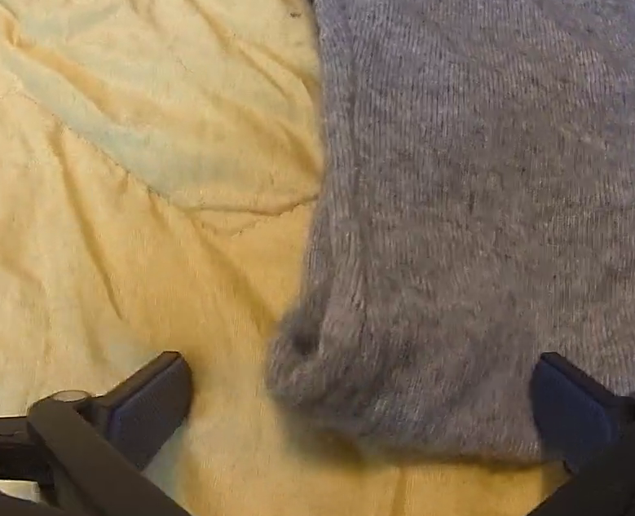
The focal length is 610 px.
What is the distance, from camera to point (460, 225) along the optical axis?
169mm

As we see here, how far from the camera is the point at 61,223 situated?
0.551 ft

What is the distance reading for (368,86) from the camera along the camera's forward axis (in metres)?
0.19

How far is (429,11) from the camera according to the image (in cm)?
21.7

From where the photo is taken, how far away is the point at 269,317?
16.1 cm

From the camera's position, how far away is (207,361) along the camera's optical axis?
0.503 feet

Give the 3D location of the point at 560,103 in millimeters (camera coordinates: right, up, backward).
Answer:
(83, 53, -197)

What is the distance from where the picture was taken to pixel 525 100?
0.20m

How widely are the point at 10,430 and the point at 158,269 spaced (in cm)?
7.8

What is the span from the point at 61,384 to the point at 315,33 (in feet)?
0.49

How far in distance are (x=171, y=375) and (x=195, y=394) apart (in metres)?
0.02

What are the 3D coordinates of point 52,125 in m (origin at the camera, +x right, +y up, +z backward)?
(-0.087, 0.042, -0.185)

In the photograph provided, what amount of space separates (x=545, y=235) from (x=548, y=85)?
6.3cm

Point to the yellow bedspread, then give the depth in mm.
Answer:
(3,39), 204 mm

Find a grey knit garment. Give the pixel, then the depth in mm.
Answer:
(599, 160), 186 mm

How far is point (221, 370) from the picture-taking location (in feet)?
0.50

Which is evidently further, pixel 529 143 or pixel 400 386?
pixel 529 143

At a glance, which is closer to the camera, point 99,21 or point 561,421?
point 561,421
